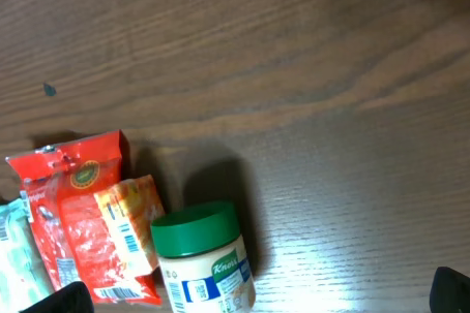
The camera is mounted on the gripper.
Prompt: In 3D, how far are the fingertips from the green-lidded jar at pixel <197, 238> in inches? A rough figure will do. Just the number.
Response: 6

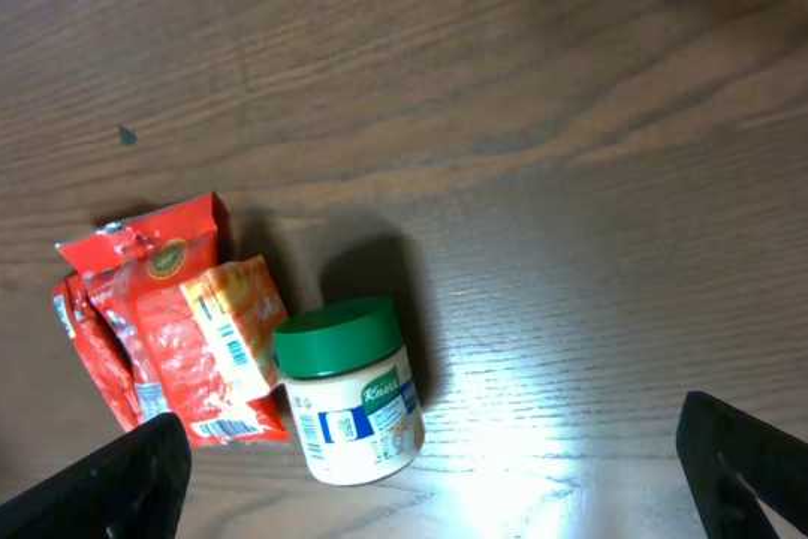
Prompt: In 3D, how far are the fingertips from the green-lidded jar at pixel <340, 346> in inches? A rough figure will do. Just the number.
Response: 6

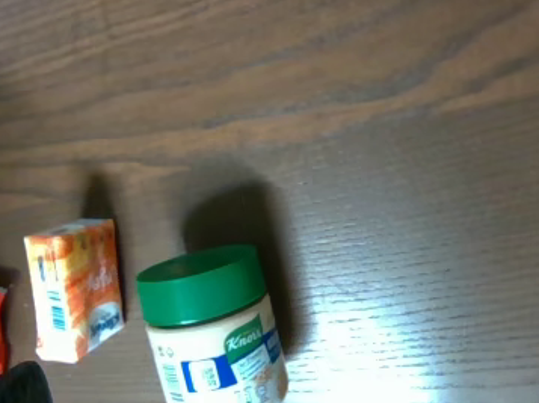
Prompt: In 3D, how far are the fingertips from the box at pixel <71, 252> in inches? A rough figure will do. Just the number.
Response: 9

